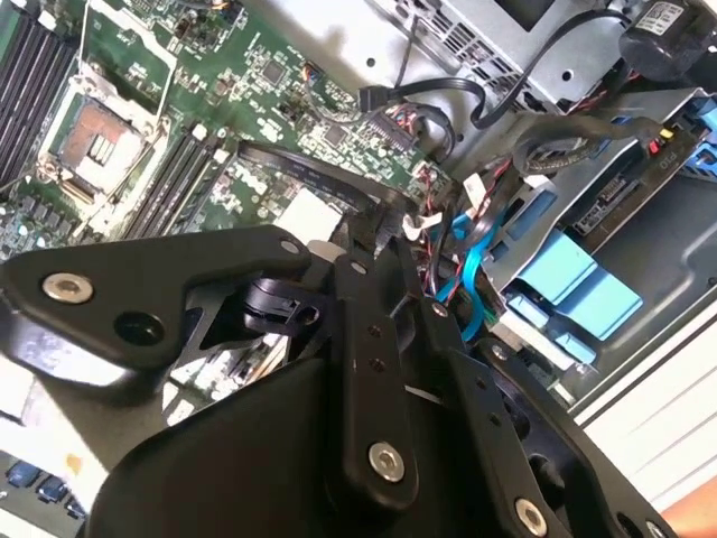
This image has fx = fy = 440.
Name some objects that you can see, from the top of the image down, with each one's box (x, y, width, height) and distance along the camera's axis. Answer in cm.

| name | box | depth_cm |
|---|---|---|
| black cylindrical part | [620, 0, 97, 82] | 17.6 |
| green motherboard | [0, 0, 446, 259] | 30.2 |
| black power cable | [474, 9, 157, 121] | 20.3 |
| black memory slot | [0, 35, 74, 147] | 30.6 |
| black power cable | [389, 77, 97, 46] | 28.4 |
| black memory slot | [123, 133, 75, 106] | 31.1 |
| black memory slot | [148, 147, 64, 89] | 32.4 |
| blue cable | [436, 214, 66, 128] | 24.1 |

